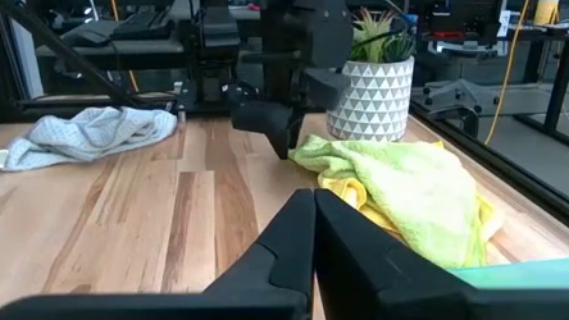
Estimate the distance from the camera to the spot at pixel (387, 197).
a) 23.5in
b) 15.9in
=> b) 15.9in
Estimate the distance from the camera to the spot at pixel (135, 211).
a) 58.9in
b) 39.3in
c) 17.5in
d) 26.2in
=> c) 17.5in
Estimate the distance from the camera to the spot at pixel (249, 112).
a) 19.9in
b) 12.3in
=> a) 19.9in
Estimate the distance from the camera to the spot at pixel (537, 147).
a) 122.3in
b) 74.2in
=> a) 122.3in
